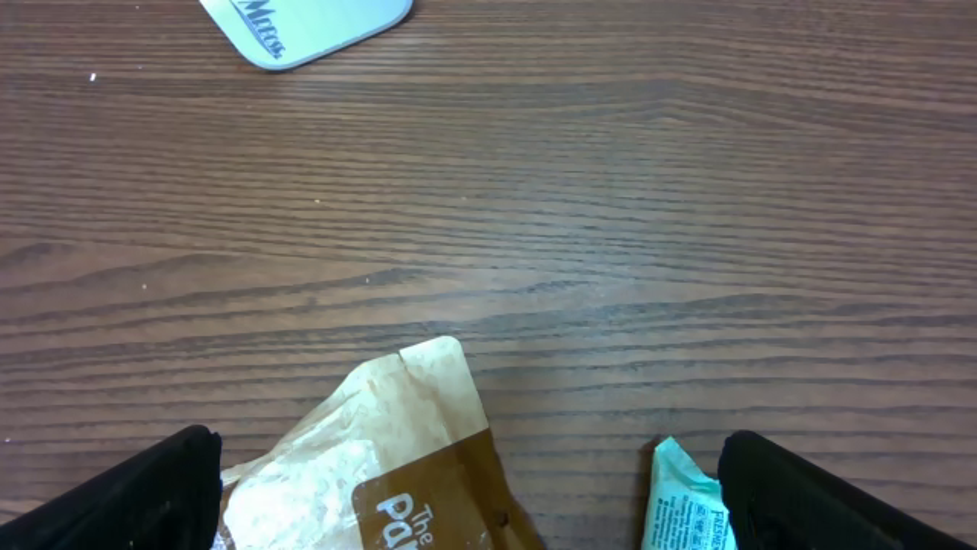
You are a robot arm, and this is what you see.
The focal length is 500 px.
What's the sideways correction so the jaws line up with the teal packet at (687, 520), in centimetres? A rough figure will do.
Right by 7 centimetres
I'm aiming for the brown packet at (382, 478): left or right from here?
Left
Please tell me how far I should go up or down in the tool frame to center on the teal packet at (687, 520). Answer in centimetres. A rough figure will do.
Down by 8 centimetres
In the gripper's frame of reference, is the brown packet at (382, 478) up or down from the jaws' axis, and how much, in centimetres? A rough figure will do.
Down by 8 centimetres
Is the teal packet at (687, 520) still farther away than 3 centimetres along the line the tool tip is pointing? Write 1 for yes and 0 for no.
1
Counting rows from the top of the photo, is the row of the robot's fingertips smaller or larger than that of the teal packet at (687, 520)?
Smaller
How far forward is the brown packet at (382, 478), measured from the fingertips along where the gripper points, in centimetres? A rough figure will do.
Around 7 centimetres
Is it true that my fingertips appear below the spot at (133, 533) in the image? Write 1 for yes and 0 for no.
0
